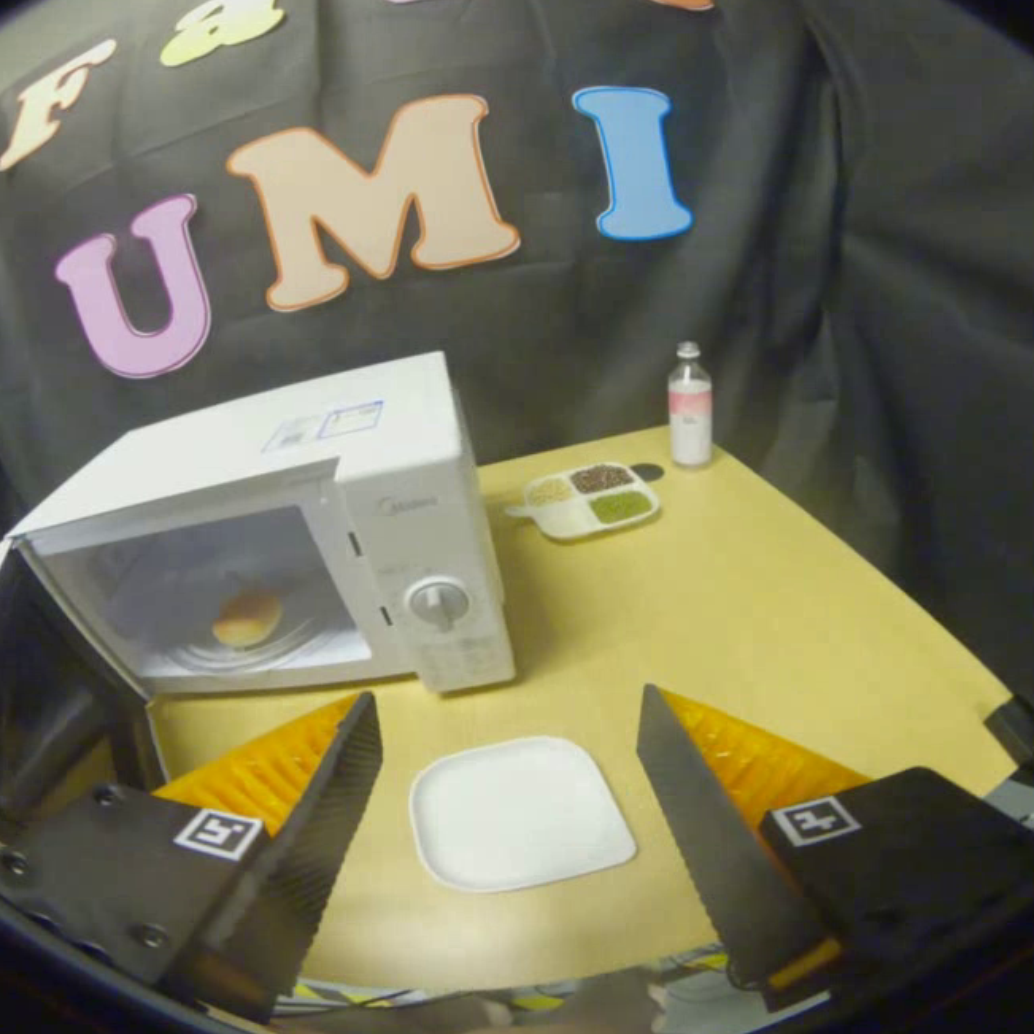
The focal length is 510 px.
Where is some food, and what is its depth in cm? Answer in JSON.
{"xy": [246, 617], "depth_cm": 45.6}
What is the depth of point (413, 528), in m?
0.315
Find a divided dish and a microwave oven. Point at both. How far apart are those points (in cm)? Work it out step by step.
Divided dish: at (590, 499), depth ≈ 63.7 cm
Microwave oven: at (277, 540), depth ≈ 58.2 cm
Offset in the image plane ≈ 39.5 cm
Depth offset = 63.7 - 58.2 = 5.5 cm
Distance = √(offset in the image plane² + depth offset²) = √(39.5² + 5.5²) = 39.9 cm
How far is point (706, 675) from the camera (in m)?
0.374
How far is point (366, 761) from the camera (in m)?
0.118
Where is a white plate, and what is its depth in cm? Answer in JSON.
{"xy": [524, 812], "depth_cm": 29.6}
